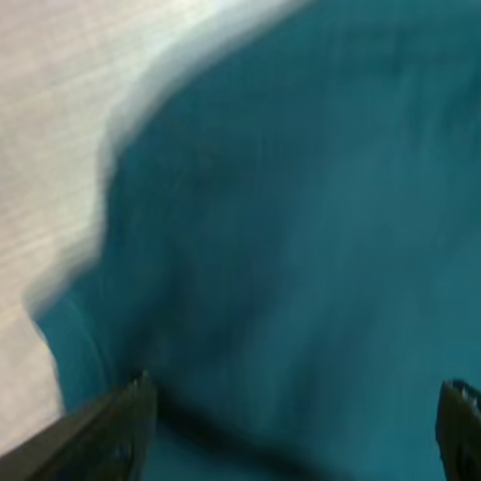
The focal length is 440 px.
Input: In which direction and by how much should the end effector translate sideways to align with the T-shirt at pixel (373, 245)?
Output: 3.5cm to the right
Input: How far forward is the T-shirt, measured from the fingertips along where the gripper points?
Output: ~11.0cm
